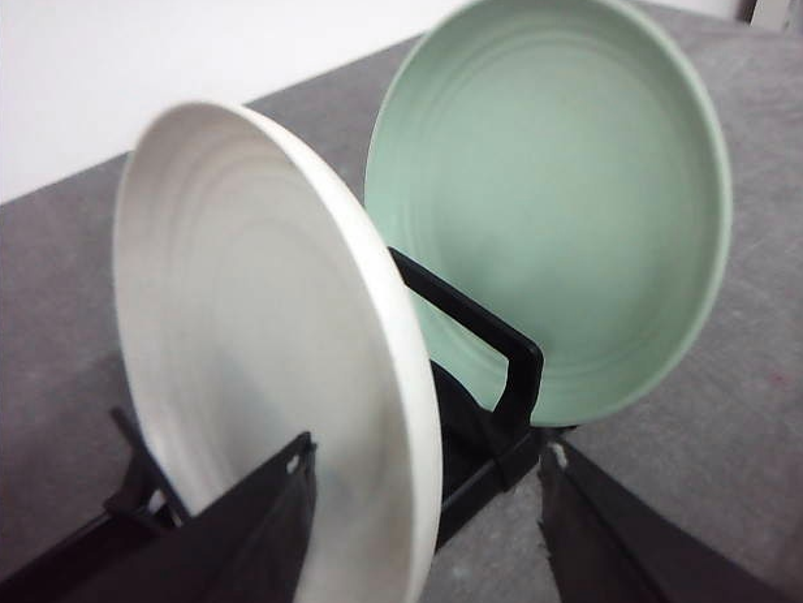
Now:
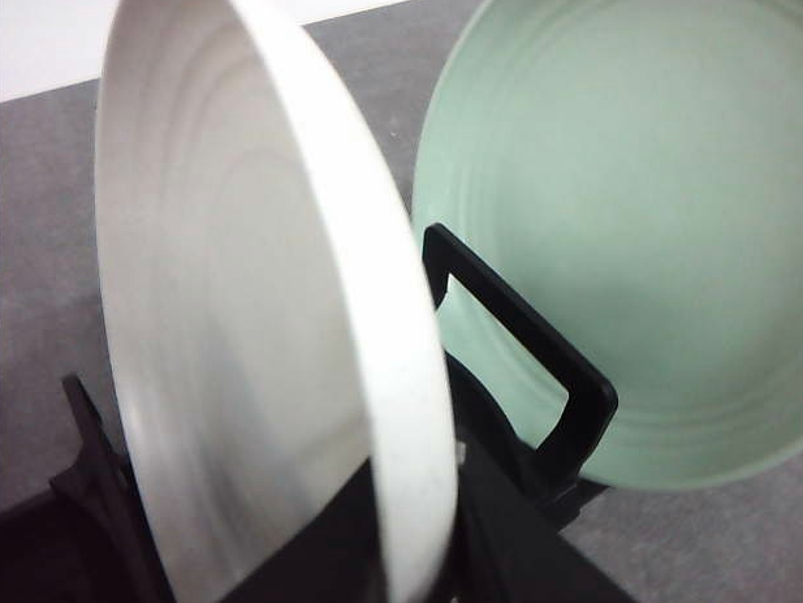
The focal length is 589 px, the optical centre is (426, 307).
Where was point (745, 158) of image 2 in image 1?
[606, 158]
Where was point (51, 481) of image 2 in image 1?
[105, 503]
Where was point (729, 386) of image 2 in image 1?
[628, 331]
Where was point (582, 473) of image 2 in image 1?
[532, 422]
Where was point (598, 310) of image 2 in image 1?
[526, 294]
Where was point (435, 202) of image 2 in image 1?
[385, 231]
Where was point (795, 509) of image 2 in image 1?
[716, 430]
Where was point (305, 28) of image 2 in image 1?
[254, 103]
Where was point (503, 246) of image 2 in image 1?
[445, 257]
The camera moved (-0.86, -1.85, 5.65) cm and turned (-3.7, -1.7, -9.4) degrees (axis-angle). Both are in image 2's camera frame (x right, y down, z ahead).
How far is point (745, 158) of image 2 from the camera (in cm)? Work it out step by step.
Match in image 1: (606, 158)
Lens distortion: small
Without the rotation = (606, 158) rotated by (3.7, 1.7, 9.4) degrees = (654, 149)
Shift in x = 654 - 745 = -91 px
Pixels from centre = 654 - 426 = 228 px
Depth = (focal length * move right - pixels from centre * move ahead) / shift = (589 * (-0.86) - 228 * 5.65) / (-91) = (-506.54 - 1288.2) / (-91) = -1794.74 / (-91) = 19.7 cm
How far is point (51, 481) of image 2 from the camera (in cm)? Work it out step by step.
Match in image 1: (105, 503)
Lens distortion: small
Without the rotation = (105, 503) rotated by (3.7, 1.7, 9.4) degrees = (109, 408)
Shift in y = 408 - 481 = -73 px
Pixels from centre = 408 - 307 = 101 px
Depth = (focal length * move down - pixels from centre * move ahead) / shift = (589 * (-1.85) - 101 * 5.65) / (-73) = (-1089.65 - 570.65) / (-73) = -1660.3 / (-73) = 22.7 cm
